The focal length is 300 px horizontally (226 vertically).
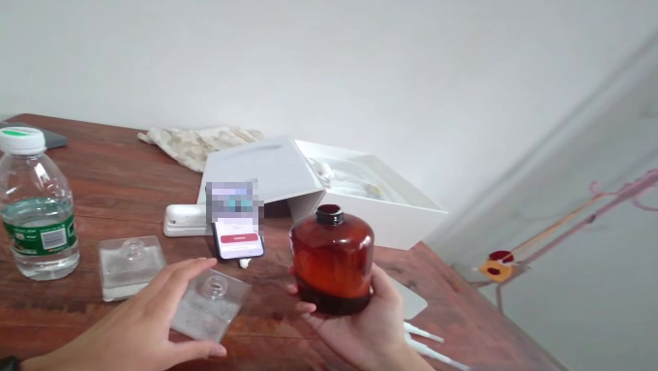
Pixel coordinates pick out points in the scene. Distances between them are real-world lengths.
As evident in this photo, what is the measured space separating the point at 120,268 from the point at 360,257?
0.24 m

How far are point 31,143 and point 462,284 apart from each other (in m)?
0.66

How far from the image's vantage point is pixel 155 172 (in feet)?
1.93

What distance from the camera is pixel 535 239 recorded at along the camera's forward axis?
1335 millimetres

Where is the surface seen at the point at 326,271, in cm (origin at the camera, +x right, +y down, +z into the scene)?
(-0.2, 10.6, 28.6)

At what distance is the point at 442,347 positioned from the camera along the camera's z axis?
16.38 inches

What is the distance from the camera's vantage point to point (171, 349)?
8.40 inches

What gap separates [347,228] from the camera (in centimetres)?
27.9

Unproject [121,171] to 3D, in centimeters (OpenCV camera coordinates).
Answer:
(-42.1, -4.4, 53.9)

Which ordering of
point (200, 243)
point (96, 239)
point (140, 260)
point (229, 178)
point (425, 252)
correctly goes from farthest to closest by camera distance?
point (425, 252), point (229, 178), point (200, 243), point (96, 239), point (140, 260)

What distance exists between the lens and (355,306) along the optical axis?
31.4 centimetres

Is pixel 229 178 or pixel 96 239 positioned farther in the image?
pixel 229 178

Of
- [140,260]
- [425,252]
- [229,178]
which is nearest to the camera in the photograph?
[140,260]

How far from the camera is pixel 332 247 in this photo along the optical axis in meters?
0.27

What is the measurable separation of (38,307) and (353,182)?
61.2cm

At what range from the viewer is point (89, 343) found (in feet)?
0.56

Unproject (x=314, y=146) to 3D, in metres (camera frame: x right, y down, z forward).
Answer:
(-0.037, -0.125, 0.767)

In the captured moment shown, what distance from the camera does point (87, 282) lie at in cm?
27.4

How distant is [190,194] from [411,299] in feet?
1.41

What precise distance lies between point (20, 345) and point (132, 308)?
0.397ft

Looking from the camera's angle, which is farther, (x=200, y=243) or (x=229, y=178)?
(x=229, y=178)

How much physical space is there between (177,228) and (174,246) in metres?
0.04
